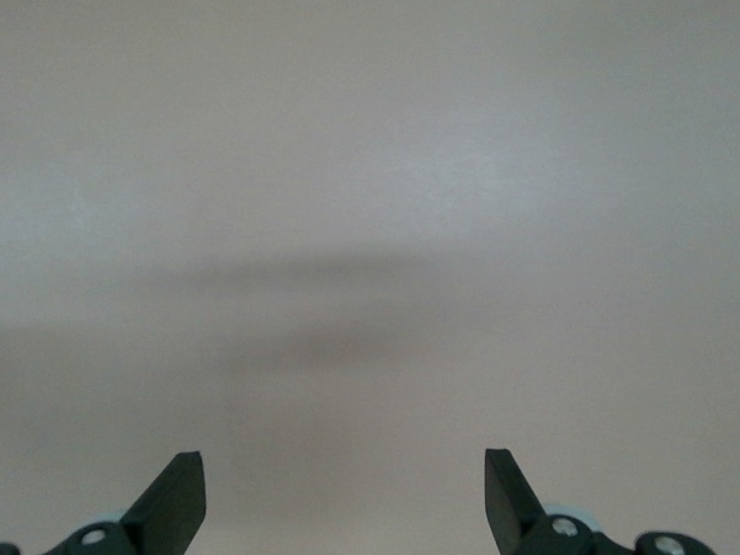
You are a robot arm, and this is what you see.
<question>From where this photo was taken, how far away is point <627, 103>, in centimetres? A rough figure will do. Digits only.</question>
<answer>52</answer>
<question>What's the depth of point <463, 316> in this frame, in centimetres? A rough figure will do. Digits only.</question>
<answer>56</answer>
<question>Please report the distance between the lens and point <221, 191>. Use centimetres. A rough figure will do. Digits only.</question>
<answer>57</answer>
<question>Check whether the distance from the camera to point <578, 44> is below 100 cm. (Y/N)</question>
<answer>Y</answer>
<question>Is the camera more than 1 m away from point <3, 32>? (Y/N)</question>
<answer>N</answer>
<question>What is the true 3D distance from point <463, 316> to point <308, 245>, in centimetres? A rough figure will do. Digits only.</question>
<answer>20</answer>
